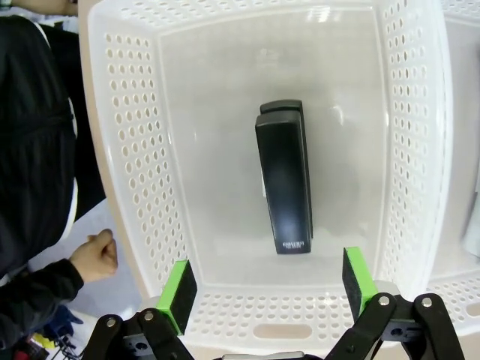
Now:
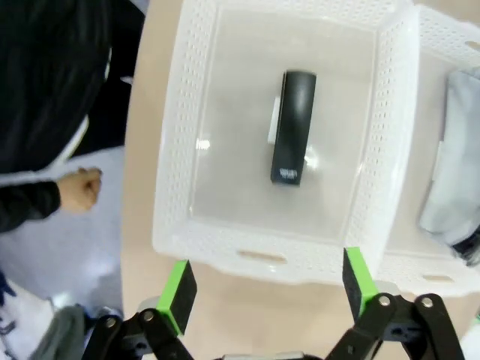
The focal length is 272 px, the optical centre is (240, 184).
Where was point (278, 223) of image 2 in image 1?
[299, 279]
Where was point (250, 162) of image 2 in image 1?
[250, 224]
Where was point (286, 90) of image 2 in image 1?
[264, 151]
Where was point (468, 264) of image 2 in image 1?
out of view
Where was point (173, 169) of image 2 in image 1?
[161, 266]
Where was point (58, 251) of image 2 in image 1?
hidden
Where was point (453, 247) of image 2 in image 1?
out of view
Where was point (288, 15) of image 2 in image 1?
[246, 21]
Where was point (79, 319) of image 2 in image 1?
hidden
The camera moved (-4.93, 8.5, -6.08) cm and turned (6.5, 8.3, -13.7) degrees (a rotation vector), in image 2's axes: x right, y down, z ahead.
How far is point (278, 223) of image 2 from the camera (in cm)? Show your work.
Same point in image 1: (299, 279)
Lens distortion: too large to triangulate
Estimated depth ~ 30.9 cm
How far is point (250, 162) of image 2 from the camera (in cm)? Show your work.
Same point in image 1: (250, 224)
Lens distortion: small
With the camera's turn undone = (250, 224) rotated by (-6.5, -8.3, 13.7) degrees = (197, 253)
Parallax in y = 253 - 162 = 91 px
Pixels from centre = 253 - 184 = 69 px
Depth = (focal length * move down - pixels from centre * move ahead) / parallax = (272 * 8.5 - 69 * (-6.08)) / 91 = (2312 - (-419.52)) / 91 = 2731.52 / 91 = 30.0 cm
